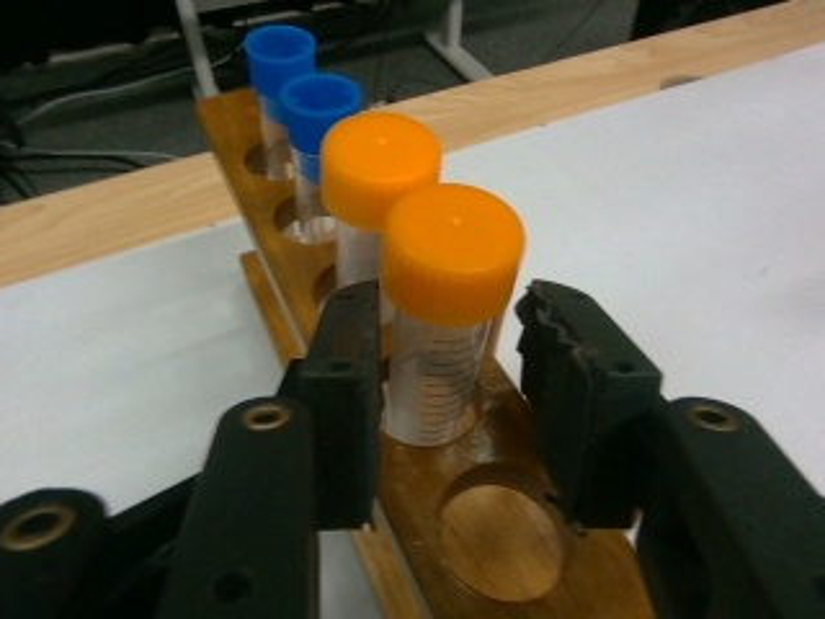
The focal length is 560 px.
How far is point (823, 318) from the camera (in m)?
0.24
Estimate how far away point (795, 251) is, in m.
0.26
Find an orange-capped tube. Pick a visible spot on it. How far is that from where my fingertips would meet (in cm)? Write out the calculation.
Where the fingertips would meet: pixel (449, 347), depth ≈ 11.4 cm
Orange-capped tube: pixel (452, 230), depth ≈ 8.2 cm
Ahead = object depth - fingertip depth = 8.2 - 11.4 = -3.2 cm
Right of the fingertips ≈ -0.2 cm
Down from the fingertips ≈ -1.9 cm
Distance = sqrt(ahead^2 + right^2 + down^2) = sqrt((-3.2)^2 + (-0.2)^2 + (-1.9)^2) = 3.7 cm
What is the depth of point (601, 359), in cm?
7.6
